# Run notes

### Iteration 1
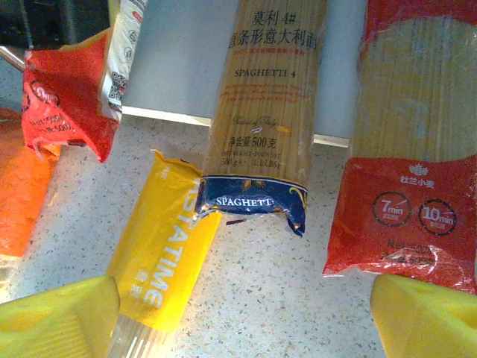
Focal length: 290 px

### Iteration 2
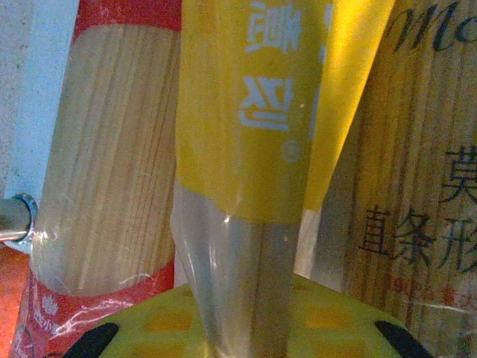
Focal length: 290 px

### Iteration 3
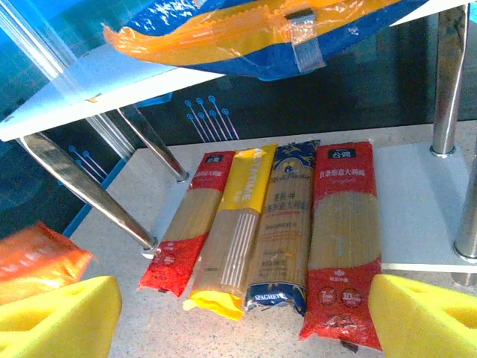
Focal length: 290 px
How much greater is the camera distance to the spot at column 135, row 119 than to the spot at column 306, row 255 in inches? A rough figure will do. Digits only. 6
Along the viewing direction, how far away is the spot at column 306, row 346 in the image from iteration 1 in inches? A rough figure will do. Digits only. 9
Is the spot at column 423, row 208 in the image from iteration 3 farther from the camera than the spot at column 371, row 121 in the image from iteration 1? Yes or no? yes
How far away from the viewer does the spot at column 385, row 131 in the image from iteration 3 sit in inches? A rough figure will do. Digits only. 22
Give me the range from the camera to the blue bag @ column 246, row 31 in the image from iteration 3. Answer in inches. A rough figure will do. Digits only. 5
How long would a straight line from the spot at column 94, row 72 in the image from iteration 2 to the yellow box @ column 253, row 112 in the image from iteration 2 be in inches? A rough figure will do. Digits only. 3
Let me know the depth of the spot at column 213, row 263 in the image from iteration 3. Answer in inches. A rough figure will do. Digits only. 16
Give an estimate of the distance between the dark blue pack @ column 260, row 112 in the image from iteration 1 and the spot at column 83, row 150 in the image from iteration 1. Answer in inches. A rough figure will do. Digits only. 9
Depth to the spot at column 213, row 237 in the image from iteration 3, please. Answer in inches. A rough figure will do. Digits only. 17
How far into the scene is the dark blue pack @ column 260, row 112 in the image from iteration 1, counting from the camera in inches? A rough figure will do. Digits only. 8
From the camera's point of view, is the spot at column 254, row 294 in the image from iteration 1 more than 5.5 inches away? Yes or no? yes
